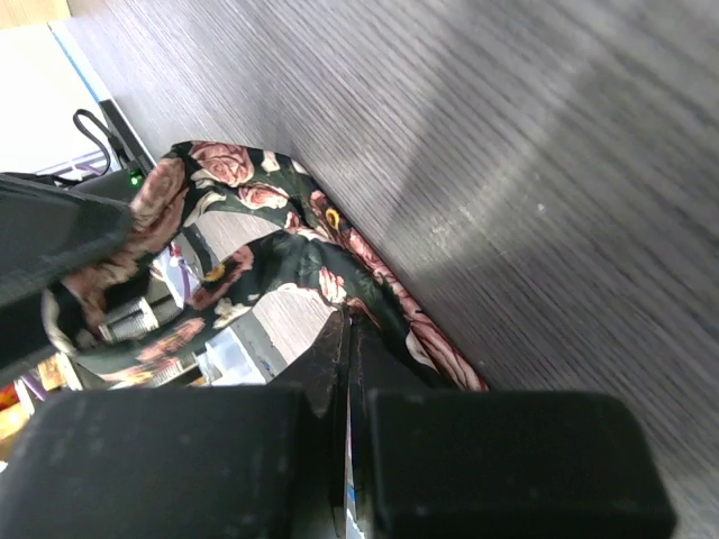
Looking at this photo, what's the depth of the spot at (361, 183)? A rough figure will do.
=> 11 centimeters
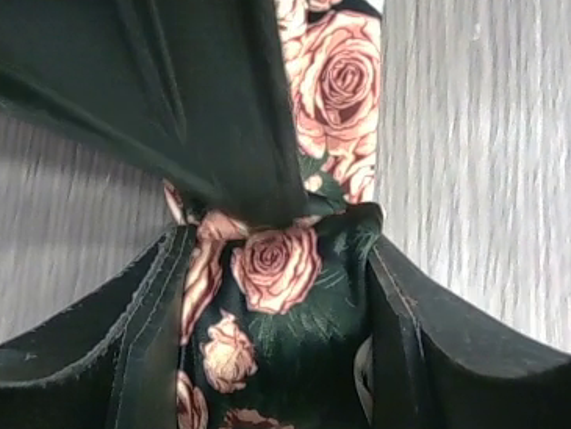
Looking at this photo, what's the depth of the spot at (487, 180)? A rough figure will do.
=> 16 centimeters
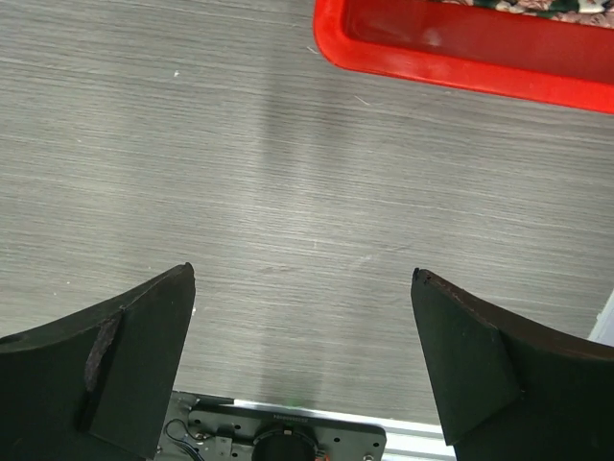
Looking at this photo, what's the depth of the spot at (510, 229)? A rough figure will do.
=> 30 centimeters
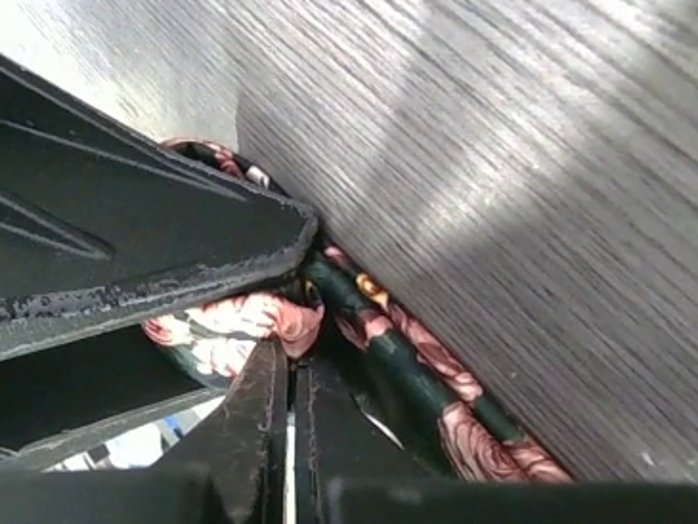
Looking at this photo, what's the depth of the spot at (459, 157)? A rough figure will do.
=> 10 centimeters
